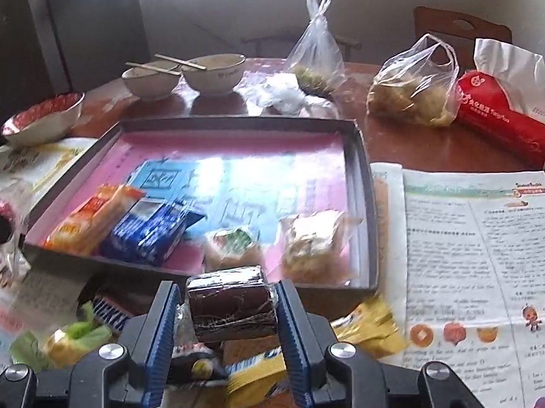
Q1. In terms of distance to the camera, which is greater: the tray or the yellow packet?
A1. the tray

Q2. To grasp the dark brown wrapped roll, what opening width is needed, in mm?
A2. 28 mm

